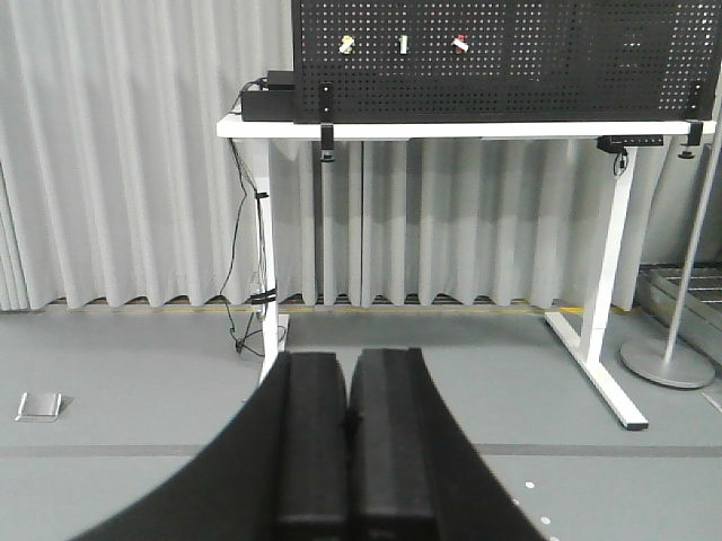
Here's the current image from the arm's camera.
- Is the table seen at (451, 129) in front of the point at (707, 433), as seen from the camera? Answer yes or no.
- yes
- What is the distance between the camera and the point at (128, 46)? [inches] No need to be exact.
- Roughly 74 in.
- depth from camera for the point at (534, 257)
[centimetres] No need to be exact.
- Looks like 217 cm.
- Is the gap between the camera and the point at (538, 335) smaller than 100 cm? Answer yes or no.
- no
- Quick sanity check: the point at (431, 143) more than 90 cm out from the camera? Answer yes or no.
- yes
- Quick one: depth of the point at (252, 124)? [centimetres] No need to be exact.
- That's 130 cm.
